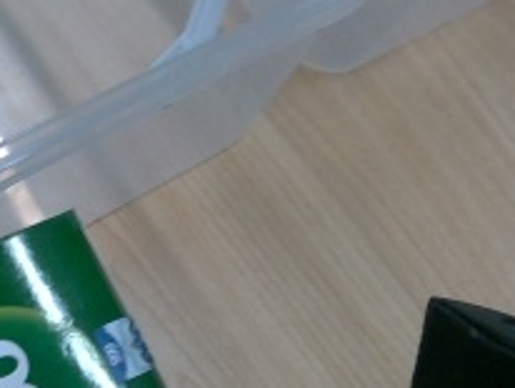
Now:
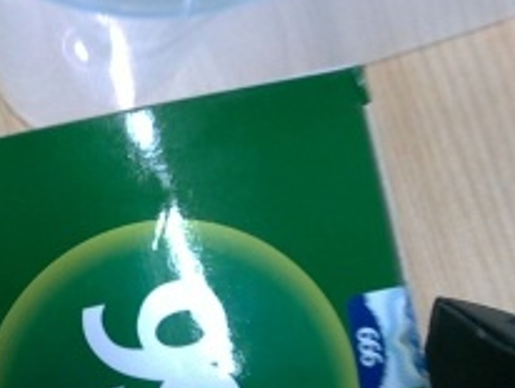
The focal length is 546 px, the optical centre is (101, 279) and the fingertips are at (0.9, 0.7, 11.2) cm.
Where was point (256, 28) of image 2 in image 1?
[60, 186]
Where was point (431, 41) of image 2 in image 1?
[184, 169]
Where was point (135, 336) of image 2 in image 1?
out of view
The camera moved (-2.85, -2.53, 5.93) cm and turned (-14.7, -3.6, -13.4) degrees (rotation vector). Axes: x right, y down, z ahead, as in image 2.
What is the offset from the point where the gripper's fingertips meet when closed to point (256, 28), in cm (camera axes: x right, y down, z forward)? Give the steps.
Same point in image 1: (60, 186)
Lens distortion: small
Without the rotation = (60, 186) rotated by (14.7, 3.6, 13.4) degrees = (134, 30)
Disparity in x = 134 − 256 = -122 px
Pixels from centre = 134 − 101 = 33 px
Depth = (focal length × move right − pixels from centre × move ahead) ÷ disparity = (546 × (-2.85) − 33 × 5.93) ÷ (-122) = (-1556.1 − 195.69) ÷ (-122) = -1751.79 ÷ (-122) = 14.4 cm
Right of the camera = (x − centre x) × depth ÷ focal length = (256 − 101) × 14.4 ÷ 546 = 4.1 cm
Down from the camera = (y − centre y) × depth ÷ focal length = (28 − 279) × 14.4 ÷ 546 = -6.6 cm
From the fingertips = (right, down, depth) − fingertips = (4.1, -6.6, 14.4) − (0.9, 0.7, 11.2) = (3.2, -7.3, 3.2) cm
Between the fingers? no
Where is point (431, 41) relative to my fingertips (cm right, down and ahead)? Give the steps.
Same point in image 1: (184, 169)
Lens distortion: small
Without the rotation = (184, 169) rotated by (14.7, 3.6, 13.4) degrees = (271, 40)
Disparity in x = 271 − 431 = -160 px
Pixels from centre = 271 − 101 = 170 px
Depth = (focal length × move right − pixels from centre × move ahead) ÷ disparity = (546 × (-2.85) − 170 × 5.93) ÷ (-160) = (-1556.1 − 1008.1) ÷ (-160) = -2564.2 ÷ (-160) = 16.0 cm
Right of the camera = (x − centre x) × depth ÷ focal length = (431 − 101) × 16.0 ÷ 546 = 9.7 cm
Down from the camera = (y − centre y) × depth ÷ focal length = (41 − 279) × 16.0 ÷ 546 = -7.0 cm
From the fingertips = (right, down, depth) − fingertips = (9.7, -7.0, 16.0) − (0.9, 0.7, 11.2) = (8.8, -7.7, 4.8) cm
Between the fingers? no
